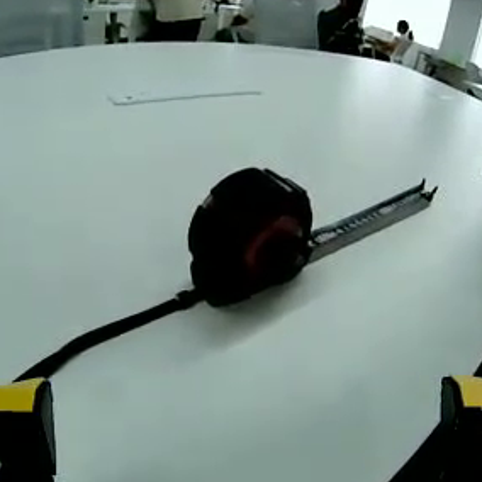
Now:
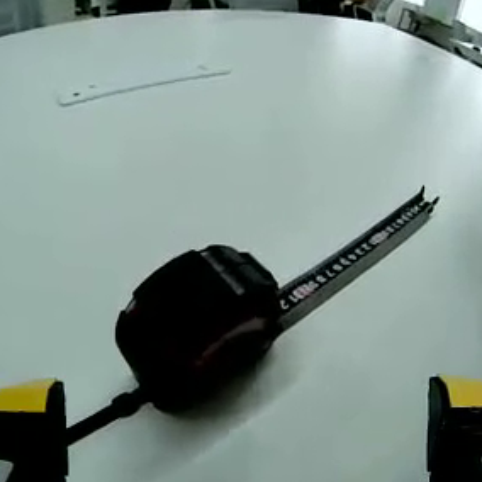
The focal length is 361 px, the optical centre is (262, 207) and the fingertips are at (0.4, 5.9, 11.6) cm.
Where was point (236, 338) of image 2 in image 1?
[281, 232]
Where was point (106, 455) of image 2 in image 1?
[159, 342]
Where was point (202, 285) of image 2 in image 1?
[257, 189]
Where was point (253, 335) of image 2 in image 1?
[292, 240]
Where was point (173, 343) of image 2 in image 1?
[230, 235]
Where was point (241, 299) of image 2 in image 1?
[289, 198]
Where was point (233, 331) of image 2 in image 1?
[280, 221]
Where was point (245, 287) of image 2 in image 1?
[292, 188]
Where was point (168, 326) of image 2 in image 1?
[227, 222]
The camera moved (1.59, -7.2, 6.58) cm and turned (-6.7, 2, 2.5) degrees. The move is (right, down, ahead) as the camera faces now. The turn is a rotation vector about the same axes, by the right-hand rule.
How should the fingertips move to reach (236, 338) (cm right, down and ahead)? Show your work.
Same point in image 1: (281, 232)
Lens distortion: small
Corrected for the turn = (281, 232) rotated by (6.7, -2, -2.5) degrees = (269, 189)
Disparity in y = 189 - 338 = -149 px
Pixels from centre = 189 - 207 = -18 px
Depth = (focal length * move down - pixels from centre * move ahead) / disparity = (361 * (-7.2) - (-18) * 6.58) / (-149) = (-2599.2 - (-118.44)) / (-149) = -2480.76 / (-149) = 16.6 cm
Right of the camera ≈ -1.3 cm
Down from the camera ≈ 6.3 cm
From the fingertips = (right, down, depth) - fingertips = (-1.3, 6.3, 16.6) - (0.4, 5.9, 11.6) = (-1.7, 0.4, 5.0) cm
Between the fingers? no
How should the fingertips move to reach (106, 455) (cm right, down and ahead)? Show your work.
Same point in image 1: (159, 342)
Lens distortion: too large to triangulate
Depth by eye ≈ 14.6 cm
Right of the camera ≈ -8.4 cm
Down from the camera ≈ 13.2 cm
From the fingertips = (right, down, depth) - fingertips = (-8.4, 13.2, 14.6) - (0.4, 5.9, 11.6) = (-8.8, 7.3, 3.0) cm
Between the fingers? no
